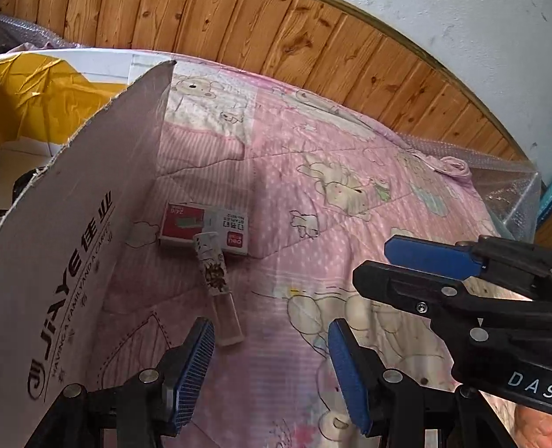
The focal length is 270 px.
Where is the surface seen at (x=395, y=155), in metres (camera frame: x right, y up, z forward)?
(0.256, 0.153, 0.532)

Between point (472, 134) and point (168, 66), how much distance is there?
72.9 centimetres

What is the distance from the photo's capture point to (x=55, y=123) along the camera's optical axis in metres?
0.181

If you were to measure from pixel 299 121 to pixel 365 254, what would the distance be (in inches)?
10.46

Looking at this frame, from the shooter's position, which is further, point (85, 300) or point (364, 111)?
point (364, 111)

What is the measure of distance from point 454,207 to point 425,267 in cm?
48.0

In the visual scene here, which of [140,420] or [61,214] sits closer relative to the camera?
[140,420]

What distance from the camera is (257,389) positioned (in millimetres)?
154

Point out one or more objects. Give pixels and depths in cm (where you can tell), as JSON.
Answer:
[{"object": "slim patterned tube", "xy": [216, 283], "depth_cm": 17.9}, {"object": "cardboard box", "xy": [51, 290], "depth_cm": 7.4}, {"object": "bed", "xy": [382, 237]}, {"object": "red-and-white staple box", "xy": [204, 226], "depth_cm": 20.7}]

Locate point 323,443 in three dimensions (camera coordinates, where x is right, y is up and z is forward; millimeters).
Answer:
(34, -150, 140)

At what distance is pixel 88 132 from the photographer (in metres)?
0.082

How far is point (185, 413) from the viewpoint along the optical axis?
0.211 feet

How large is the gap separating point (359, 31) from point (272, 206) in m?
0.419

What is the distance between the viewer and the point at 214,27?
404mm

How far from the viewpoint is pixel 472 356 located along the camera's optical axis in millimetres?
58

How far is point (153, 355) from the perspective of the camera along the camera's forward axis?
5.63 inches

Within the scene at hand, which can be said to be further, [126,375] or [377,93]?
[377,93]

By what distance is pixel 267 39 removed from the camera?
0.431m
